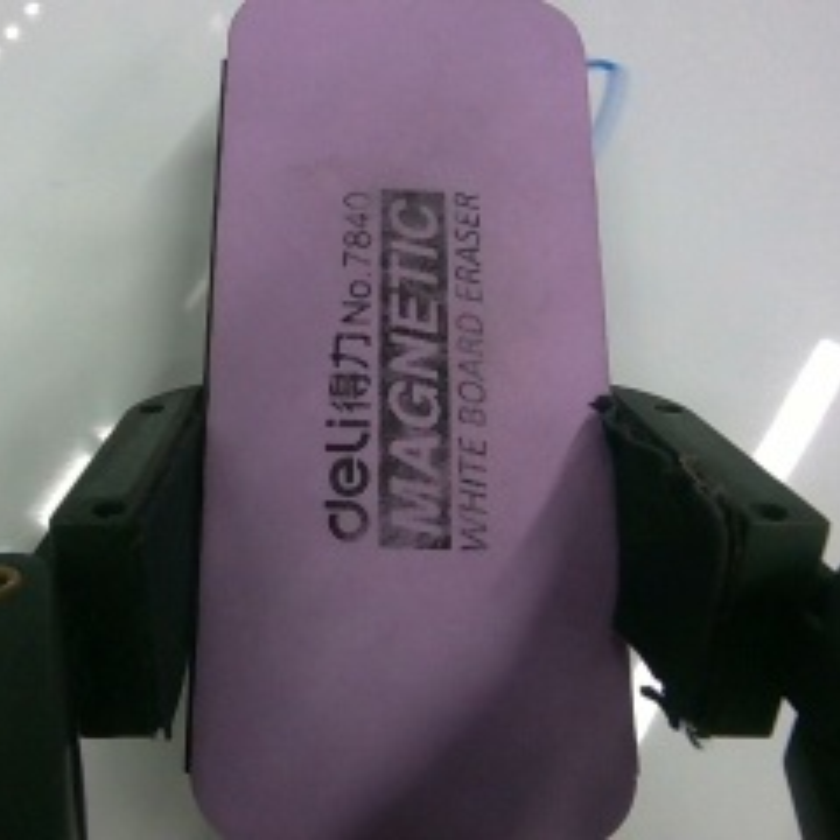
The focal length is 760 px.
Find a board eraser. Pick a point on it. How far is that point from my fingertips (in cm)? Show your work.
Where the fingertips would meet: pixel (398, 464), depth: about 11.2 cm
Board eraser: pixel (414, 708), depth: about 7.5 cm
Forward = object depth - fingertip depth = 7.5 - 11.2 = -3.7 cm
Right of the fingertips: about -0.2 cm
Down from the fingertips: about 2.2 cm
Total distance = sqrt(forward^2 + right^2 + down^2) = sqrt((-3.7)^2 + (-0.2)^2 + 2.2^2) = 4.3 cm
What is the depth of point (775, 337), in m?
0.124
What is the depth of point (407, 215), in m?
0.087
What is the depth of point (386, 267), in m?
0.085
